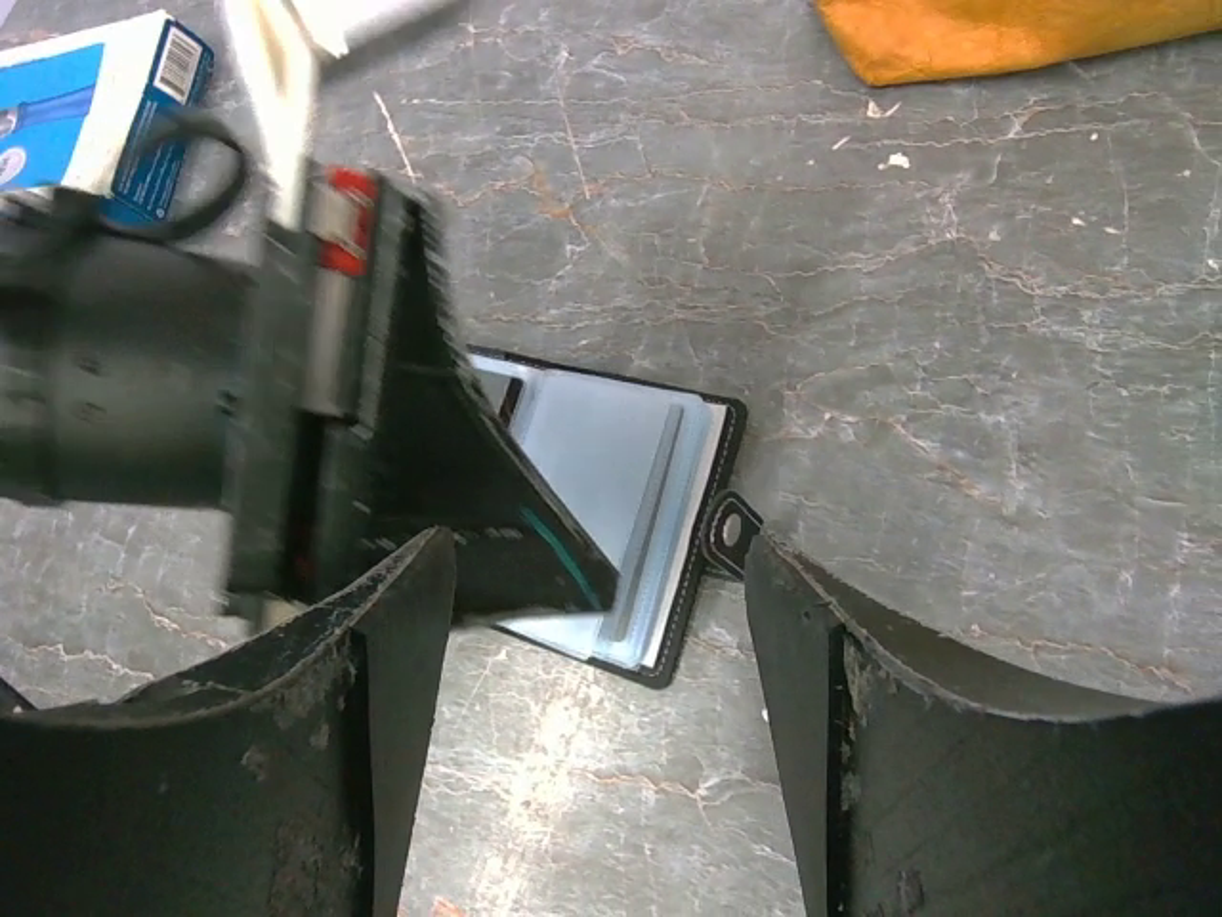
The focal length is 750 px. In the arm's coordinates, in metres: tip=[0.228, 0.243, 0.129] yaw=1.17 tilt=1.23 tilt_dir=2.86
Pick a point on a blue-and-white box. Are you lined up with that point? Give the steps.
Blue-and-white box: pixel (83, 94)
Spot straight below the gripper: (709, 615)
Error right in the image ~ -0.319 m
Error up in the image ~ 0.288 m
Image right, in the arm's axes = (cos(yaw), sin(yaw)) = (cos(1.17), sin(1.17)) = (0.390, 0.921)
Image up, in the arm's axes = (-sin(yaw), cos(yaw)) = (-0.921, 0.390)
Move = error right * image right + error up * image up = -0.319 * (0.390, 0.921) + 0.288 * (-0.921, 0.390) = (-0.390, -0.181) m
Target = tip + move = (0.228, 0.243) + (-0.390, -0.181) = (-0.162, 0.062) m
Length of the move = sqrt((-0.390)**2 + (-0.181)**2) = 0.430 m
Lined up (within 0.02 m)? 0.430 >= 0.02, so no
